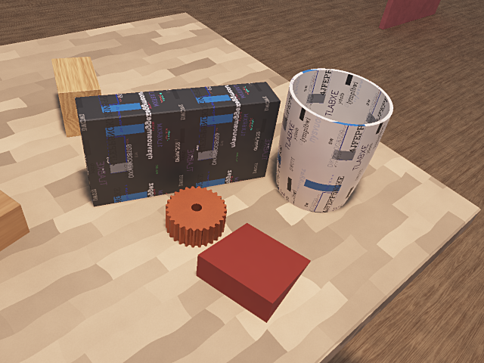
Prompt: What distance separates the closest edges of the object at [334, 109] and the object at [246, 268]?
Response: about 1.8 inches

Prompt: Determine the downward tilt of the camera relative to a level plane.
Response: about 43 degrees

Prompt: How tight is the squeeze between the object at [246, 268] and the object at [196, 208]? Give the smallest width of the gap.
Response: about 0.3 inches

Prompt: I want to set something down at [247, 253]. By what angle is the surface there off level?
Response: about 20 degrees

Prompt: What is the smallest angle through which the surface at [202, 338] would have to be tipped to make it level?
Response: about 0 degrees

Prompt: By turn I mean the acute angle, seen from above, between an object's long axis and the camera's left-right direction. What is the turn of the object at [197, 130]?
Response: about 21 degrees

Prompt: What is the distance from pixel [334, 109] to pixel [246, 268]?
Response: about 7.1 inches

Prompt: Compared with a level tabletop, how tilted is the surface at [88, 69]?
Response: about 0 degrees

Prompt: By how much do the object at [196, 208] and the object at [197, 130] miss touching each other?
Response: about 0.6 inches

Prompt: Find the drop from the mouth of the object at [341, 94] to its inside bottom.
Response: about 3.9 inches

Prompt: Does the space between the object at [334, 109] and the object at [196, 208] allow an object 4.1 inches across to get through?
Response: no

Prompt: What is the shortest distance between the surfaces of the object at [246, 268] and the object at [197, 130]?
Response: about 2.0 inches

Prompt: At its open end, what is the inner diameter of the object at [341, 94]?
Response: about 3.2 inches

